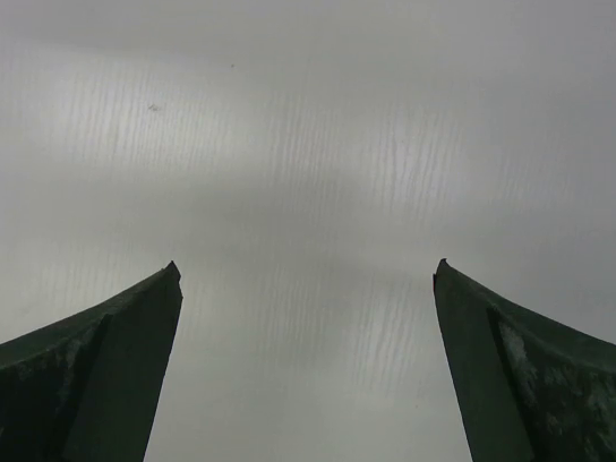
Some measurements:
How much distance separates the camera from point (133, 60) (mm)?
Roughly 278mm from the viewpoint.

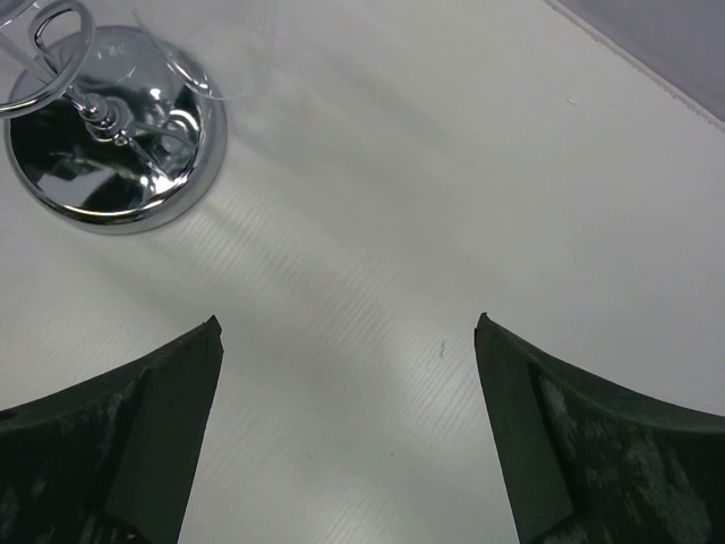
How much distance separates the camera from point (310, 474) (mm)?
Roughly 299mm from the viewpoint.

